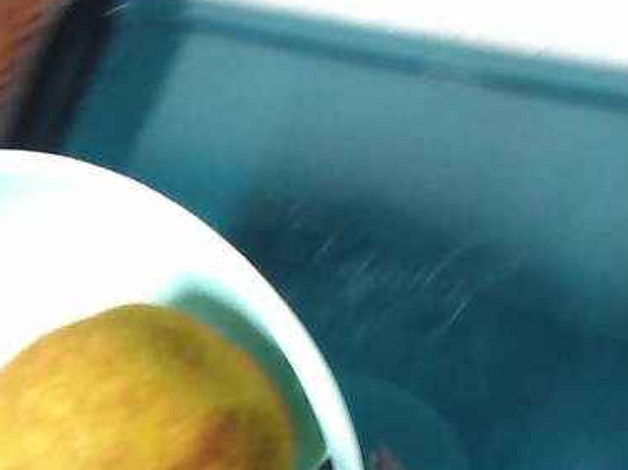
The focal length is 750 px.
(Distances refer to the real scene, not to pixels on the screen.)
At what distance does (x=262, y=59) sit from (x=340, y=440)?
0.604ft

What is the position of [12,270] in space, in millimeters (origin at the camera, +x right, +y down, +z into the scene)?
(-55, 7, 142)

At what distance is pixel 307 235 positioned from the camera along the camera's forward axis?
0.23 m

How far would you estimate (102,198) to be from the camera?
121 millimetres

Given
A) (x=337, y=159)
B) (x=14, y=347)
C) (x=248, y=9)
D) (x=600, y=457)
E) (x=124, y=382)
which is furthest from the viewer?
(x=248, y=9)

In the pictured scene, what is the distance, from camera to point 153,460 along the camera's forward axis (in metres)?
0.12

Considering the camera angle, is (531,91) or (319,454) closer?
(319,454)

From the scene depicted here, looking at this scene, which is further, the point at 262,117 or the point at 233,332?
the point at 262,117

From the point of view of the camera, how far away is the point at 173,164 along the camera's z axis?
0.25 metres

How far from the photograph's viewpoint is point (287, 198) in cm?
24.0

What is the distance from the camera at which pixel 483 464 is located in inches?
7.91

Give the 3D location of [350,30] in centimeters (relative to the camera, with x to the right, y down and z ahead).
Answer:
(1.2, -6.6, 25.1)

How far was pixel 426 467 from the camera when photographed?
20.4 cm

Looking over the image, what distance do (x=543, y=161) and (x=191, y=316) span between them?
0.13 meters

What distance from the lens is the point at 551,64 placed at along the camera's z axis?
0.754 feet

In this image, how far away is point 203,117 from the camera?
25.7 cm

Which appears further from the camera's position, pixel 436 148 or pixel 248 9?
pixel 248 9

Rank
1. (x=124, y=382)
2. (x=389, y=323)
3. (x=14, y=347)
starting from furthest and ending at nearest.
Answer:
(x=389, y=323)
(x=14, y=347)
(x=124, y=382)

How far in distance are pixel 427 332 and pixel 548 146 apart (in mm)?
67

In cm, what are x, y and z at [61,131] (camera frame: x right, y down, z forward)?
(-8.6, -3.5, 26.8)

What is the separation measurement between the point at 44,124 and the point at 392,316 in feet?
0.46

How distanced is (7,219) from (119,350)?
0.101 ft

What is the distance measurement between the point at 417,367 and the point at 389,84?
9.1cm
